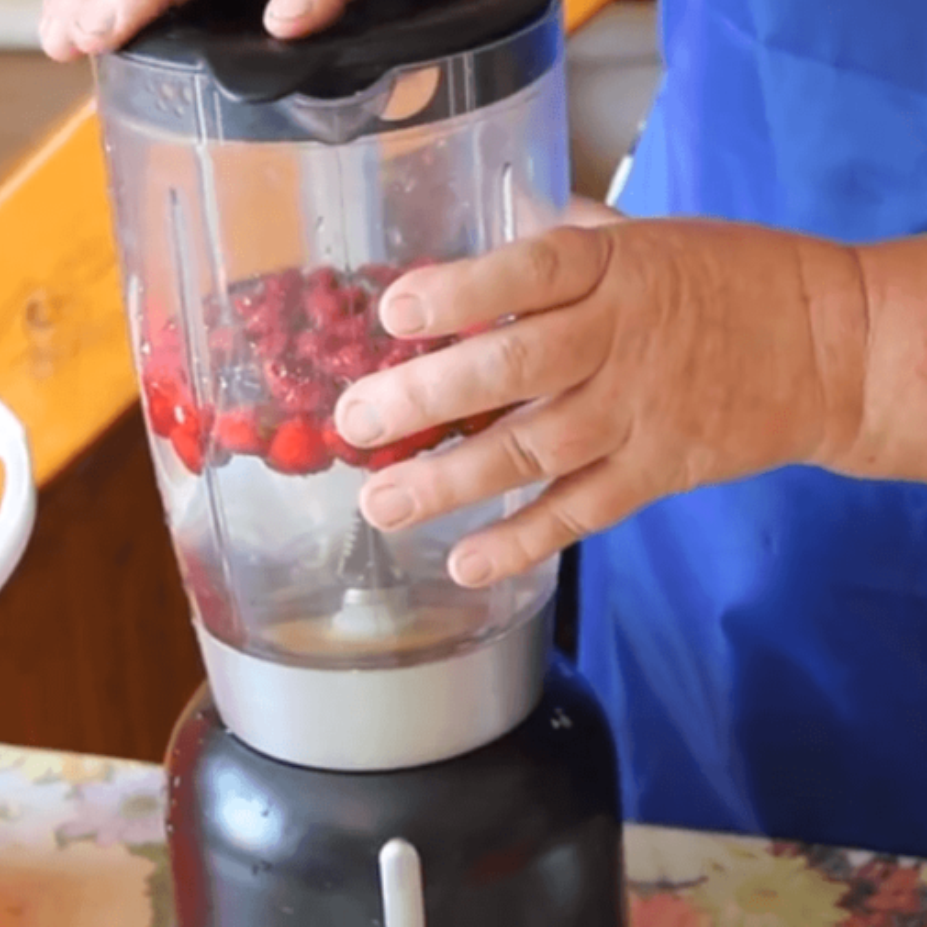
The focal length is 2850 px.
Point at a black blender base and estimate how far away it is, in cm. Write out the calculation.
Pixel: (446, 810)
Endpoints: (171, 836), (619, 817)
Span in pixels = √((619 − 171)² + (836 − 817)²) = 448 px
Physical span ≈ 13.8 cm
Distance from the camera = focal length × physical span / span in pixels = 2850 × 13.8 / 448 = 87.8 cm
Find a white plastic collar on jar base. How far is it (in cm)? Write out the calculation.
Pixel: (380, 703)
Endpoints: (219, 714), (538, 689)
Span in pixels = √((538 − 219)² + (714 − 689)²) = 320 px
Physical span ≈ 9.9 cm
Distance from the camera = focal length × physical span / span in pixels = 2850 × 9.9 / 320 = 88.2 cm
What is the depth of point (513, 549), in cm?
88.8
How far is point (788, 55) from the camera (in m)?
1.081
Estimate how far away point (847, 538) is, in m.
1.075
